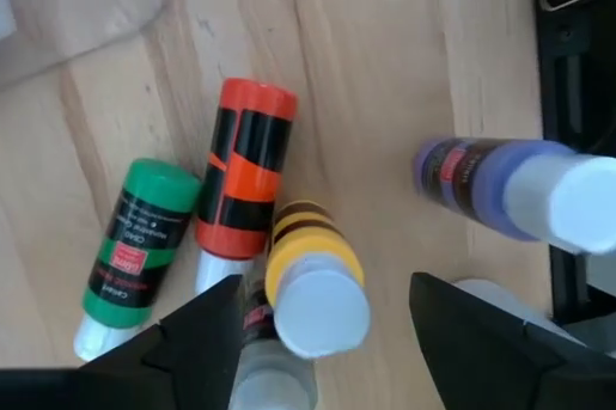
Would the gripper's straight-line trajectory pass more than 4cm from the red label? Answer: Yes.
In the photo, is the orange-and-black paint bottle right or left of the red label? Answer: right
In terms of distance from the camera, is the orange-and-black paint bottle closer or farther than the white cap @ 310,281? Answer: farther
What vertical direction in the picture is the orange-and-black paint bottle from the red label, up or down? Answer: up
